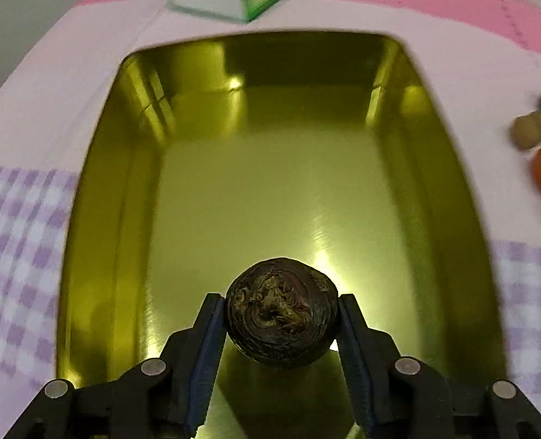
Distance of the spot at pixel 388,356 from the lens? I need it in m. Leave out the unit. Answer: 0.080
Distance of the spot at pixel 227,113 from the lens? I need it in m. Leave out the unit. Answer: 0.211
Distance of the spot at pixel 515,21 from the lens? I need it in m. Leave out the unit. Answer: 0.277
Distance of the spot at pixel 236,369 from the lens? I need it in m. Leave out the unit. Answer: 0.148
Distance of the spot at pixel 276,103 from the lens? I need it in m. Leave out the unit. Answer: 0.213
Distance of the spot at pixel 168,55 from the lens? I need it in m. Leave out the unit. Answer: 0.184
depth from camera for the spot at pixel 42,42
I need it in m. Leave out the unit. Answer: 0.290
